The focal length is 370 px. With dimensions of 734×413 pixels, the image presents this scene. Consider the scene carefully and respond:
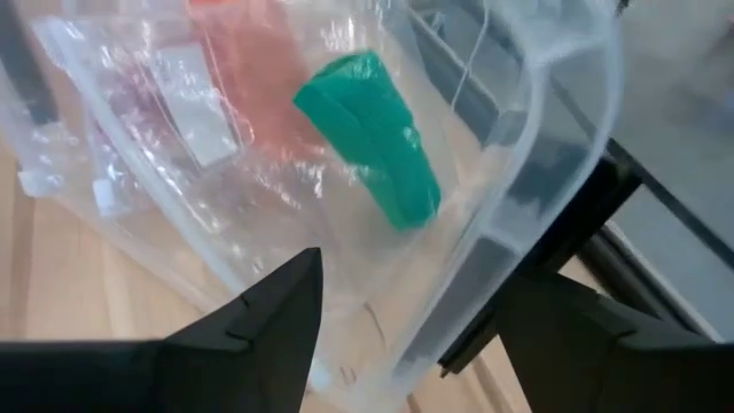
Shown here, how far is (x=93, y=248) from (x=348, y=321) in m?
0.157

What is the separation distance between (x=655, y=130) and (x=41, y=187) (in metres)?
1.778

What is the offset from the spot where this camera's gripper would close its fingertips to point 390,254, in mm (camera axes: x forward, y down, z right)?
(125, 11, 4)

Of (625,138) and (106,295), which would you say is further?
(625,138)

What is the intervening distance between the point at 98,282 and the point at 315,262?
7.08 inches

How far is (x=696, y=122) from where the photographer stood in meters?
1.463

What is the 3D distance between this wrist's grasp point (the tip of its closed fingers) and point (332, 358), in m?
0.113

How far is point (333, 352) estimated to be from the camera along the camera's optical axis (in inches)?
7.87

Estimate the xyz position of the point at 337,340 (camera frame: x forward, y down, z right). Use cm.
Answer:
(20.4, 7.3, -1.6)

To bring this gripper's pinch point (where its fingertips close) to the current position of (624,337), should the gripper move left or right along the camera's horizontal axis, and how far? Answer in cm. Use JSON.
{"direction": "right", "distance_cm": 3.1}

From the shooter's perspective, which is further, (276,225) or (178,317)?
(276,225)

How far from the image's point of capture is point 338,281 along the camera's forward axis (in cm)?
22.4

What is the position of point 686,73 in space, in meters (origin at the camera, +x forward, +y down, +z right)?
(1.647, -0.588, 1.422)

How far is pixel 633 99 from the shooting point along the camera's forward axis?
1503mm

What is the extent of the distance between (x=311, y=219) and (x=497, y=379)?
0.143m

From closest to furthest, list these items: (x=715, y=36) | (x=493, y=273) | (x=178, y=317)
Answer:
1. (x=493, y=273)
2. (x=178, y=317)
3. (x=715, y=36)

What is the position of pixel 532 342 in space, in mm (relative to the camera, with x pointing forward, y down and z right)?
(78, 29, 35)

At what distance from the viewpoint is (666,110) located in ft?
4.866

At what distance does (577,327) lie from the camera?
0.066 m

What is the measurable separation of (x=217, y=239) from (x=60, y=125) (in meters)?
0.152

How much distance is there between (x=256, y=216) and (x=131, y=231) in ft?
0.246

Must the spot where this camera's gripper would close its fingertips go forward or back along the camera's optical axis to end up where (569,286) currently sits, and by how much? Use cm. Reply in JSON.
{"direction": "back", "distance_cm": 3.0}

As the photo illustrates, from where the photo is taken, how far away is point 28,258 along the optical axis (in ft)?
0.694

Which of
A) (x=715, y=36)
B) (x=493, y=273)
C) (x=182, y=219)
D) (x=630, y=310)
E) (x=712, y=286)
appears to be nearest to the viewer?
(x=630, y=310)

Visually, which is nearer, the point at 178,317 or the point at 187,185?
the point at 178,317

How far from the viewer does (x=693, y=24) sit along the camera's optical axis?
6.273 ft

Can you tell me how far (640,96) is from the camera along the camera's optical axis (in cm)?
151.3
